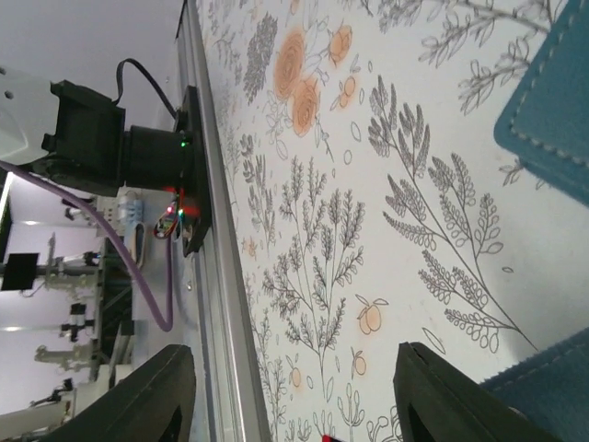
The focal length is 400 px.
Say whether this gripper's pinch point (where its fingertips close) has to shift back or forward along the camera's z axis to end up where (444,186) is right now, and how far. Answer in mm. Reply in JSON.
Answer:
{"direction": "forward", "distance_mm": 29}

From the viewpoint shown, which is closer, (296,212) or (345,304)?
(345,304)

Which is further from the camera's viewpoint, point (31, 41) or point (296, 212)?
point (31, 41)

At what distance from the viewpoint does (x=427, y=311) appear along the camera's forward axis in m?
0.125

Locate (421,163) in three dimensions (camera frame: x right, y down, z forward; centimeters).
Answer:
(4.3, -1.9, 13.3)

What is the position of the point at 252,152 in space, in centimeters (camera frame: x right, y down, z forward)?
(-3.0, -4.8, 28.1)

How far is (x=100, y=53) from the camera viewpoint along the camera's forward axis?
2.033 feet

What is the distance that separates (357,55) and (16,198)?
4157 millimetres

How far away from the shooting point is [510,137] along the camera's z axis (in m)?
0.101

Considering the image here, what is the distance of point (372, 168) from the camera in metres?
0.157

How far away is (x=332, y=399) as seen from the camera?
0.547 feet

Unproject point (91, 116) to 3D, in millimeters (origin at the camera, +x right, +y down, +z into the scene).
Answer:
(-178, -91, 344)

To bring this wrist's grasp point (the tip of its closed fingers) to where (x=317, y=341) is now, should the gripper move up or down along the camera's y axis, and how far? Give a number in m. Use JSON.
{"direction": "down", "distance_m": 0.021}

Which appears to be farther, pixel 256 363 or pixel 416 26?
pixel 256 363

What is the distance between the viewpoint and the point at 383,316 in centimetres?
14.4

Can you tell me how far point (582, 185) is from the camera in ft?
0.283

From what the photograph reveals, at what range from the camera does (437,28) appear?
0.132 meters

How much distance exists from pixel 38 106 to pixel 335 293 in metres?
0.282

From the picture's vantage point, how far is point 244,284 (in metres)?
0.274

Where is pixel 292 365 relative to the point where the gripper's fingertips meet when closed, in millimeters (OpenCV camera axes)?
(-2, 39, 106)

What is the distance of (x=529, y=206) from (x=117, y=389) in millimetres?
101

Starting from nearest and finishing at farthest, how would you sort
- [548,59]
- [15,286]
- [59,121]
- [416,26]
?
1. [548,59]
2. [416,26]
3. [59,121]
4. [15,286]

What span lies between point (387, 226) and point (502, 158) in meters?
0.048

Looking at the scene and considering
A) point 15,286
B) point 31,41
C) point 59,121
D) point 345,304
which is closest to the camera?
point 345,304

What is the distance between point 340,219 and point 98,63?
619 millimetres

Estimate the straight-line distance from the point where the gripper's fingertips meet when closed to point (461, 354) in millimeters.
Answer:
50

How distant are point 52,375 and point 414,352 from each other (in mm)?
3773
